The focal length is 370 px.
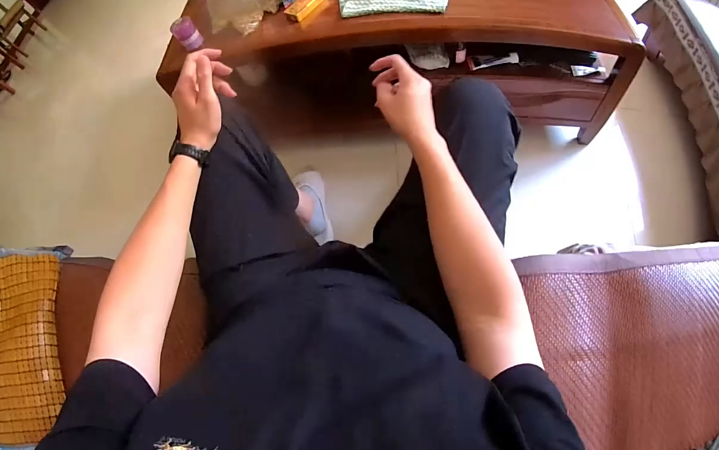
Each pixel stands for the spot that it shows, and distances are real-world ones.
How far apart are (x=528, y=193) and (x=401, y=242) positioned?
712mm

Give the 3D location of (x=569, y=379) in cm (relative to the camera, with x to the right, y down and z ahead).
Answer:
(37.5, 25.4, 51.6)

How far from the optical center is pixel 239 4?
69.4 centimetres

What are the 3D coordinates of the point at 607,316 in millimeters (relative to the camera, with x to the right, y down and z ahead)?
(473, 158, 554)

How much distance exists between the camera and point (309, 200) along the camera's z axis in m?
0.949

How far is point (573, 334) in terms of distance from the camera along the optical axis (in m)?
0.549

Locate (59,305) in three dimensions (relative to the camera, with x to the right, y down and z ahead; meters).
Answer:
(-0.754, 0.198, 0.679)

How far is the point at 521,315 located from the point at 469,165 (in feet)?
0.710

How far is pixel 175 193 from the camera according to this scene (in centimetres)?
41.3

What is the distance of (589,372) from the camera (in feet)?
1.701

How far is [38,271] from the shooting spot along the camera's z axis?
666 millimetres

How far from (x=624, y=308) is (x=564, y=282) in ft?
0.479

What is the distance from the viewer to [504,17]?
685 mm

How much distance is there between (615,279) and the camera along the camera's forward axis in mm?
573

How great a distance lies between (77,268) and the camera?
773 millimetres
